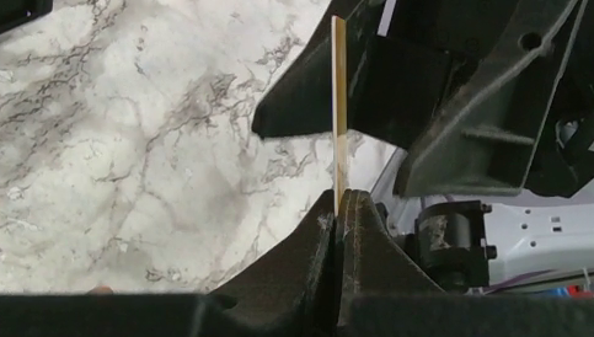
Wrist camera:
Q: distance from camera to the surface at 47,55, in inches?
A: about 13.7 in
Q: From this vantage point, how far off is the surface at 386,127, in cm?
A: about 25.5 cm
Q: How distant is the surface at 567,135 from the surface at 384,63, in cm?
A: about 14.6 cm
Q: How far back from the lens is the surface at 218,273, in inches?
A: about 16.6 in
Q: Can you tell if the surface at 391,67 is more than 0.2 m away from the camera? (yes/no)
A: yes
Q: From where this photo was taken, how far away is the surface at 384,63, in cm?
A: about 25.1 cm
